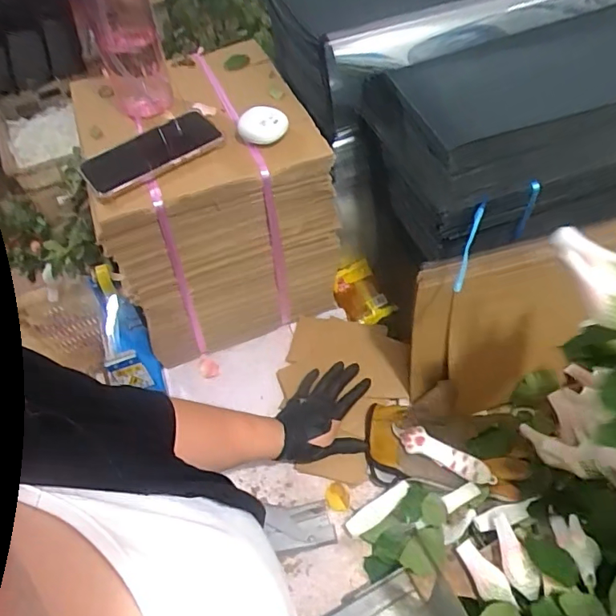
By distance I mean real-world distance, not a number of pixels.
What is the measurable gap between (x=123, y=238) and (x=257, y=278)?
188mm

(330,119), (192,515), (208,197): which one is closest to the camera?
(192,515)

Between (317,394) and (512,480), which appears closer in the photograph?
(512,480)

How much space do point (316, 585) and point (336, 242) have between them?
0.429 m

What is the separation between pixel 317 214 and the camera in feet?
2.179

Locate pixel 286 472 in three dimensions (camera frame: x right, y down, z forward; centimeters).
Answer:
(-2.8, 21.4, 66.9)

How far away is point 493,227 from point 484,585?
0.385 m

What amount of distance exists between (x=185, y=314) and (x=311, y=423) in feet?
0.731

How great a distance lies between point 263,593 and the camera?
1.027ft

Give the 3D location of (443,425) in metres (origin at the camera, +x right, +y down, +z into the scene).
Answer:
(0.174, 0.151, 0.660)

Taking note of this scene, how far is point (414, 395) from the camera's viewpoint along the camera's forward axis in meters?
0.690

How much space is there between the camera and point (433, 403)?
2.180 feet

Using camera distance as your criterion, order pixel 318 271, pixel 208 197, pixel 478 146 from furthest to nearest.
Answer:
pixel 318 271, pixel 208 197, pixel 478 146

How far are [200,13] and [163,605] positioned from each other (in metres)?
1.170

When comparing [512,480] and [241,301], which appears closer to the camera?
[512,480]

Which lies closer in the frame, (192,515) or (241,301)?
(192,515)

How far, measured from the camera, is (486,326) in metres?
0.630

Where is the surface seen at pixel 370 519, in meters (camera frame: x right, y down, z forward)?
(0.075, 0.252, 0.609)

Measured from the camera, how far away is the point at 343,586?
22.83 inches

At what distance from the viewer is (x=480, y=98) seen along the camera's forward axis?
2.433 ft

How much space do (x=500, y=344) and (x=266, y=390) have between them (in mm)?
327

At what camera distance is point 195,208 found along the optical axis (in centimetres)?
57.9

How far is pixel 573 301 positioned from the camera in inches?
24.51
